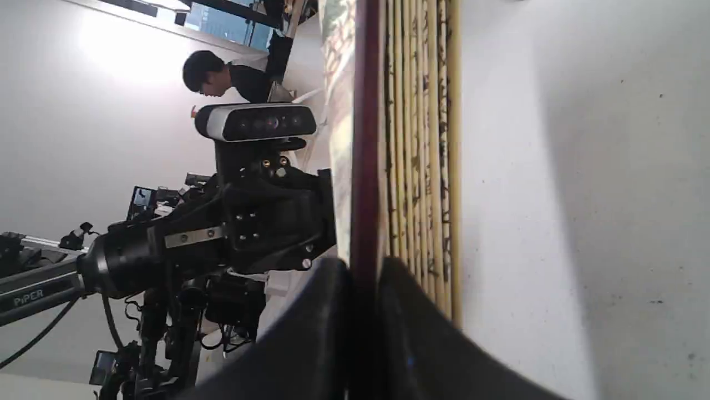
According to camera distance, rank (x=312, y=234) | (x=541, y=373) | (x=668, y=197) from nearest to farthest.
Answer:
(x=668, y=197)
(x=541, y=373)
(x=312, y=234)

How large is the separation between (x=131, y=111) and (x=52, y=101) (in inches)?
18.82

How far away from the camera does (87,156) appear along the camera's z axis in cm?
335.4

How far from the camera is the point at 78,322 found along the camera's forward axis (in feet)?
11.32

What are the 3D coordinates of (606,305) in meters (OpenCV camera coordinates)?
(0.101, 0.054, 0.206)

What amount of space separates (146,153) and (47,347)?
4.768 ft

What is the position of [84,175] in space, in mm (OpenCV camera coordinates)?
(-1821, 15, 3332)

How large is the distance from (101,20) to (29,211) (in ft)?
4.54

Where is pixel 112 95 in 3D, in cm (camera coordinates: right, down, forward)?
(-168.2, -53.0, 343.6)

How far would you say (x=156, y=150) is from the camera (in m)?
3.47

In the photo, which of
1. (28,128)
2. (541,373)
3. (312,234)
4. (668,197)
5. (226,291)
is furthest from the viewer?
(28,128)

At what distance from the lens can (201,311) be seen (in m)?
1.28

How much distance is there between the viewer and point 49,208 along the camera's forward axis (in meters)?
3.25

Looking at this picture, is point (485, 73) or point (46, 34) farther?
point (46, 34)

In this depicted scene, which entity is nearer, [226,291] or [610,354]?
[610,354]

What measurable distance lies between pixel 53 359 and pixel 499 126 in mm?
3944

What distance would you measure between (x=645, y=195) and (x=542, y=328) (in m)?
0.08

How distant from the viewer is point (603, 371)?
7.84 inches

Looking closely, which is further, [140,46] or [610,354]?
[140,46]

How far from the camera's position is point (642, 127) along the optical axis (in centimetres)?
21.2

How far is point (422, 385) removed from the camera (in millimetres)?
67

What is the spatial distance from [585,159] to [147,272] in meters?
0.31

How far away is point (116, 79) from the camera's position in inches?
136.07
